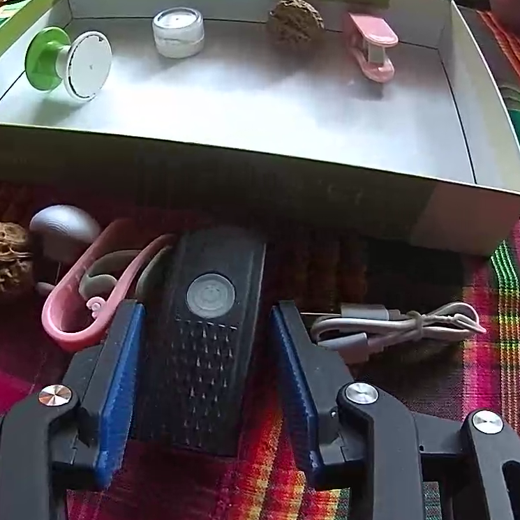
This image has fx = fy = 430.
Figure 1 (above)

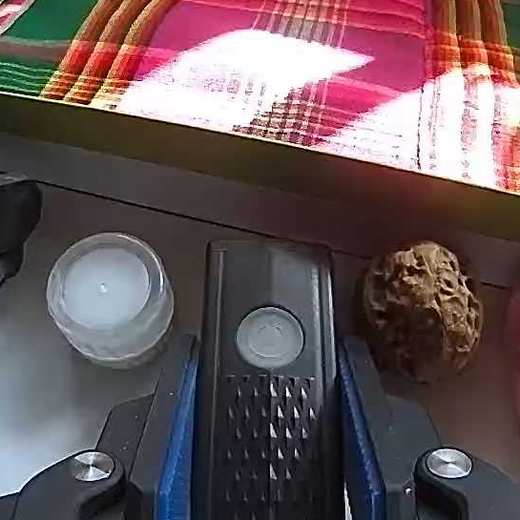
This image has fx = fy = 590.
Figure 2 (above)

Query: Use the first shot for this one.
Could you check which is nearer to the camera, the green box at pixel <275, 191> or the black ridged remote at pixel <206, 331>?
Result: the black ridged remote
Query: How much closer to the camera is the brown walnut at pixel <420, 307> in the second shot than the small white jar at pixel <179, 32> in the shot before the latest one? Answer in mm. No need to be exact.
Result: 99 mm
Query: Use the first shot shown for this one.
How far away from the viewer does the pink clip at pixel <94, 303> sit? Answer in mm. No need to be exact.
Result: 120 mm
